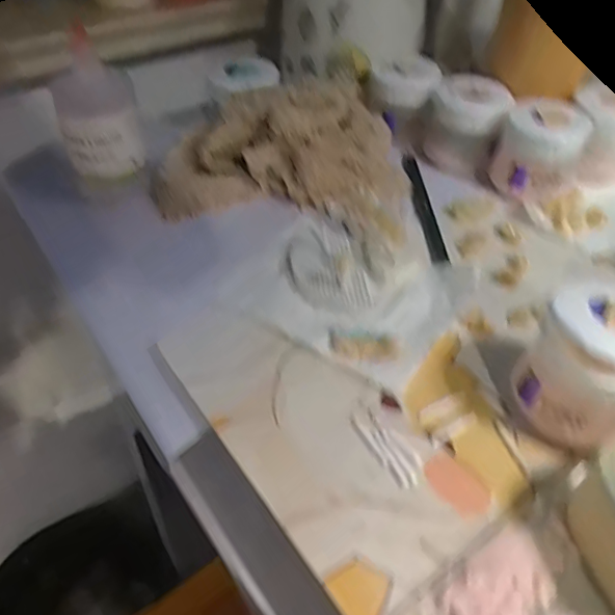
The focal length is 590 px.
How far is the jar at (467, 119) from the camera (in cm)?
40.6
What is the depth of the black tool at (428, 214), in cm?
36.9
